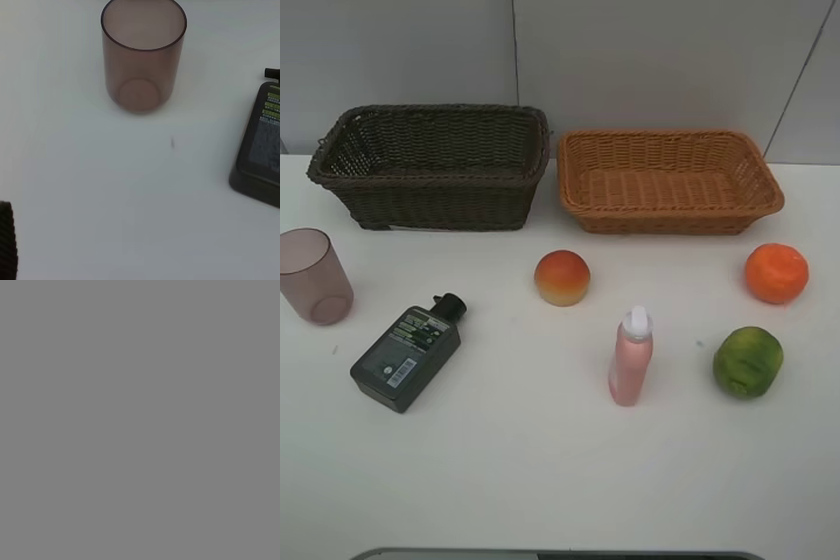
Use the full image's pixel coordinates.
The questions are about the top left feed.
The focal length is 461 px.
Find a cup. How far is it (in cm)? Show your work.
Position in the image: (143, 51)
Endpoints: (103, 52), (180, 52)
Span in the image = 180 - 103 = 77 px
Physical span: about 6.4 cm
Distance = focal length * physical span / span in the image = 461 * 6.4 / 77 = 38.3 cm
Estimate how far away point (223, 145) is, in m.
0.424
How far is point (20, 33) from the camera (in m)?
0.485
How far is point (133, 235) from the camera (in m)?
0.373
